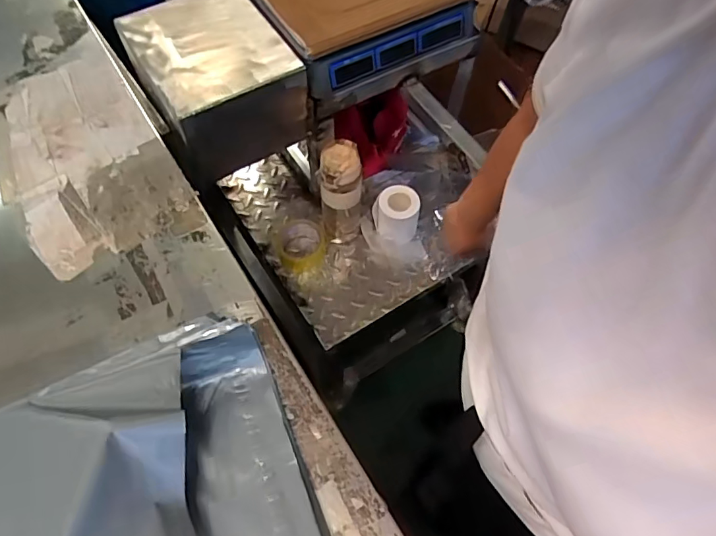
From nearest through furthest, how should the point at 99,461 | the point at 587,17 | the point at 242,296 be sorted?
the point at 587,17
the point at 99,461
the point at 242,296

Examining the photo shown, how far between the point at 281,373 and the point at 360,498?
15.9 cm

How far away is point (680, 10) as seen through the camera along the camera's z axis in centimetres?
20.4

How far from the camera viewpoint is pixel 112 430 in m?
0.428

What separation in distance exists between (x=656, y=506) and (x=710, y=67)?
190 millimetres

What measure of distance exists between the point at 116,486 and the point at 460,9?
0.804 metres

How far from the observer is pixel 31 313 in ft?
1.904

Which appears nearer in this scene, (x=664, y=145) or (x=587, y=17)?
(x=664, y=145)

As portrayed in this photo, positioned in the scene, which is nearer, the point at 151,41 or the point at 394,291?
the point at 151,41

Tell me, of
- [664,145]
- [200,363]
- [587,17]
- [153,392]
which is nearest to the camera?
[664,145]

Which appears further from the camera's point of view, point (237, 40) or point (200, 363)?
point (237, 40)

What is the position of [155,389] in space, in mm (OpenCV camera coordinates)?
(-200, 120, 484)

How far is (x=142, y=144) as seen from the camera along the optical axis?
707 mm

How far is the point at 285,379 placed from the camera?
0.562 meters

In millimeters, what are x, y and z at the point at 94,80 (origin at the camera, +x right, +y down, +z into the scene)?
(-407, -290, 757)

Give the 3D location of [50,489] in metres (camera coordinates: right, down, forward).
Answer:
(-0.249, 0.180, 0.397)

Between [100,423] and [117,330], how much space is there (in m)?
0.168

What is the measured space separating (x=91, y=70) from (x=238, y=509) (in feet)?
2.248

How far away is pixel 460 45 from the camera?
84.5cm

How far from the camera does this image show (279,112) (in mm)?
758

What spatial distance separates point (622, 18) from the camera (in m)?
0.229

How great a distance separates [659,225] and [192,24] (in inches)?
28.32

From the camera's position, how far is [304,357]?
49.10 inches
